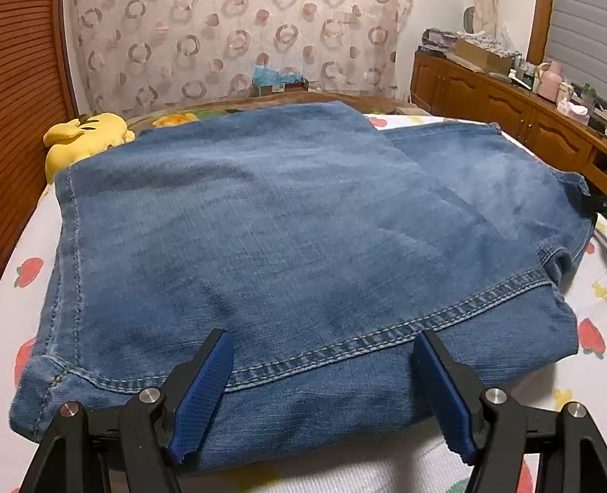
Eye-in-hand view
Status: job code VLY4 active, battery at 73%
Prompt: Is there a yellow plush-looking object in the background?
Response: Yes, there is one on the left side.

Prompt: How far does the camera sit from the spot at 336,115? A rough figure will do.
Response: About 26 centimeters from the camera.

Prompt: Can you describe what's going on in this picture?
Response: Two black gripper arms with blue pads are at the edge of a piece of blue denim clothing spread on a white surface with a strawberry print, with a patterned curtain and wooden cabinets behind.

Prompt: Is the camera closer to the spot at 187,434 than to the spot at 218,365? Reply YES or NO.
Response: YES.

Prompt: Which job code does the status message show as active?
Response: VLY4

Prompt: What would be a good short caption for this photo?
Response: Robot grippers handling blue denim

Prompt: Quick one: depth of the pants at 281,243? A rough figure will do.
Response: I'd say 15 centimeters.

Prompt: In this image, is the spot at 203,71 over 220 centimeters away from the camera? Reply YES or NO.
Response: NO.

